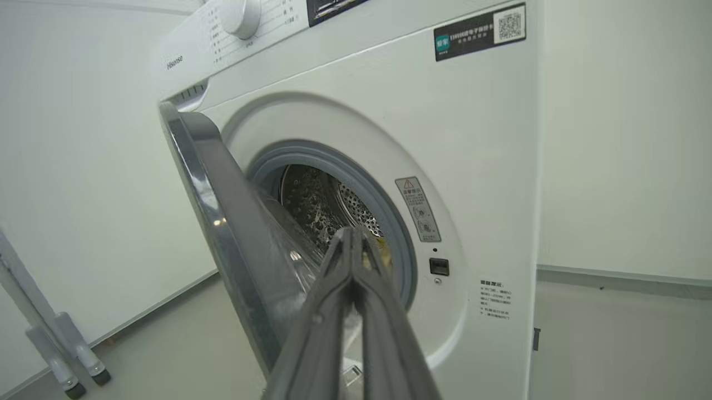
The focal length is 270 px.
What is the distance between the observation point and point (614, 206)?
0.690m

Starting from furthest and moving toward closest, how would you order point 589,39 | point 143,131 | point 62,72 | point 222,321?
point 222,321 → point 143,131 → point 62,72 → point 589,39

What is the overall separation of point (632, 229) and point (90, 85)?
5.044 feet

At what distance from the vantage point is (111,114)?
813mm

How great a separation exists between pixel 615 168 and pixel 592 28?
33.6 centimetres

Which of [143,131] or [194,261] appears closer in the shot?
[143,131]

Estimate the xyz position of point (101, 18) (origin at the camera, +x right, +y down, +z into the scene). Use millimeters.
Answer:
(-725, -530, 754)

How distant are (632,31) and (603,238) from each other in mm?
507

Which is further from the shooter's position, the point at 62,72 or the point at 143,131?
the point at 143,131

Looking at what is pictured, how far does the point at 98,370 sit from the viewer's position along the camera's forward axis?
870 mm

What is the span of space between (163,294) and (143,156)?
0.518 m

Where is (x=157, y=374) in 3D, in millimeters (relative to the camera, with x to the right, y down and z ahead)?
(-618, 553, 852)

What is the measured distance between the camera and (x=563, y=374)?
616mm

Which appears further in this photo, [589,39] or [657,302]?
[657,302]

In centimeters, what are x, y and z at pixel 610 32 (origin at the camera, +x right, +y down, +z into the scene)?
(57.3, -37.5, 57.5)

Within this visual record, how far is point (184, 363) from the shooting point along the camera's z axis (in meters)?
0.879

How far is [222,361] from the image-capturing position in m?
0.856

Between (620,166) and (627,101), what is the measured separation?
0.155 meters

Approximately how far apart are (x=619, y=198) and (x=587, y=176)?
0.093 m

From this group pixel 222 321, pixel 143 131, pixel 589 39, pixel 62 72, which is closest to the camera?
pixel 589 39

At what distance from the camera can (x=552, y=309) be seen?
0.795 metres

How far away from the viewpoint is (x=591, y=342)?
2.201 ft

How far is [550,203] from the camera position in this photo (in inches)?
30.17
